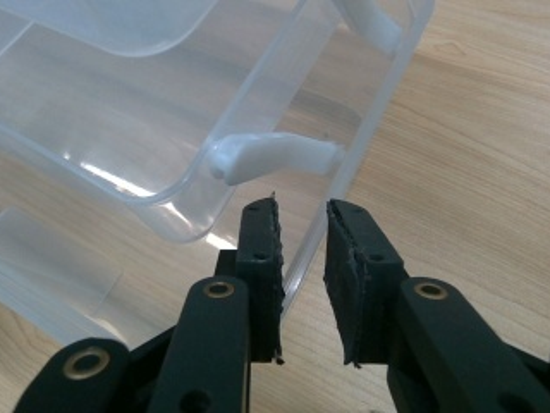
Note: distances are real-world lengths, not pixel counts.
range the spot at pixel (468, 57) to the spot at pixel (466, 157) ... 0.08 m.
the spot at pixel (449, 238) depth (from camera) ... 0.21 m.
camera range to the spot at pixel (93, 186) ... 0.23 m.
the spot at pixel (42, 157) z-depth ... 0.24 m.
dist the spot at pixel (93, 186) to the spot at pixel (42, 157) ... 0.05 m.
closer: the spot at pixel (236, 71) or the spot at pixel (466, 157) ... The spot at pixel (466, 157).
